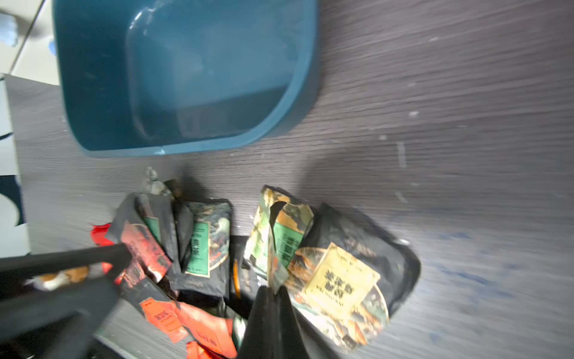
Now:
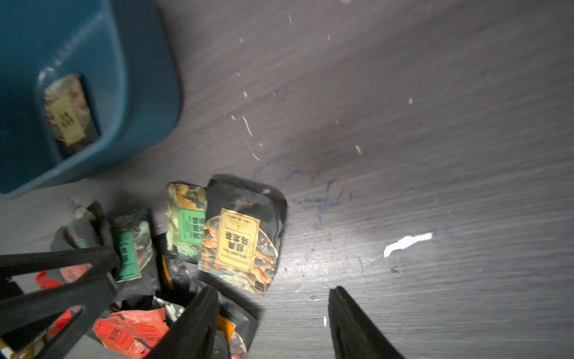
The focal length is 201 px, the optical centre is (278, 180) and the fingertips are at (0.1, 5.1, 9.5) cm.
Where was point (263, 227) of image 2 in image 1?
[382, 284]
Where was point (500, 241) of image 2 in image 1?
out of view
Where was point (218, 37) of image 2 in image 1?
[396, 27]
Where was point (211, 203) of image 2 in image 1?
[320, 233]
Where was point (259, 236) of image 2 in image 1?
[372, 292]
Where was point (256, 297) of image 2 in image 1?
[339, 348]
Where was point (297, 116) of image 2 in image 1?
[491, 166]
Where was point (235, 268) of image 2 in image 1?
[323, 310]
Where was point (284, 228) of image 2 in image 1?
[412, 293]
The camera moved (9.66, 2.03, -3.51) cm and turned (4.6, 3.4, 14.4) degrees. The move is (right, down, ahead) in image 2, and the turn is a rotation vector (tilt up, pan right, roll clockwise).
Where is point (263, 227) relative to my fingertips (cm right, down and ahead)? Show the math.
Match in image 1: (382, 284)
Lens distortion: small
Corrected for the turn = (382, 284) rotated by (-4.6, -3.4, -14.4) degrees = (396, 273)
Parallax in x = 396 - 263 = 133 px
Pixels from centre = 396 - 278 = 118 px
Depth = (focal length · move right - pixels from centre · move ahead) / parallax = (201 · 9.66 - 118 · (-3.51)) / 133 = (1941.66 - (-414.18)) / 133 = 2355.84 / 133 = 17.7 cm
Right of the camera ≈ -1.3 cm
Down from the camera ≈ 3.8 cm
Offset = (right, down, depth) - fingertips = (-1.3, 3.8, 17.7) - (0.1, 5.1, 9.5) = (-1.4, -1.3, 8.2) cm
Would the fingertips close on that exact spot? no
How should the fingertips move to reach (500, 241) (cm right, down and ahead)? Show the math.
Match in image 1: out of view, so can't triangulate
Estimated depth ≈ 12.5 cm
Right of the camera ≈ 13.9 cm
Down from the camera ≈ 3.6 cm
Offset = (right, down, depth) - fingertips = (13.9, 3.6, 12.5) - (0.1, 5.1, 9.5) = (13.8, -1.5, 3.0) cm
Would the fingertips close on that exact spot? no
